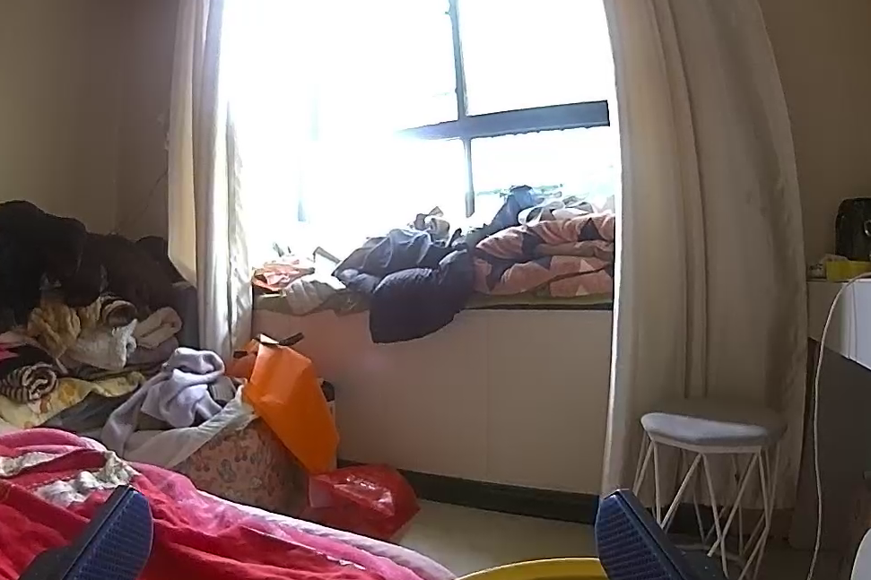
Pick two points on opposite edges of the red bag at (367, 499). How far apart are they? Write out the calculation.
True size ≈ 35.4 cm
Edge pixels: (309, 489), (418, 508)
Size in the image = √((418 − 309)² + (508 − 489)²) = 111 px
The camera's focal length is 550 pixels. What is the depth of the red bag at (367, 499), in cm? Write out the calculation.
Depth = focal length × true size / size in the image = 550 × 35.4 / 111 = 175.4 cm
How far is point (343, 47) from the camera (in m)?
2.664
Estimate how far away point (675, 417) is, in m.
1.058
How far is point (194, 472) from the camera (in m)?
1.536
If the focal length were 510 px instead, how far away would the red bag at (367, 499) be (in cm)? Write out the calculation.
Depth = focal length × true size / size in the image = 510 × 35.4 / 111 = 162.6 cm
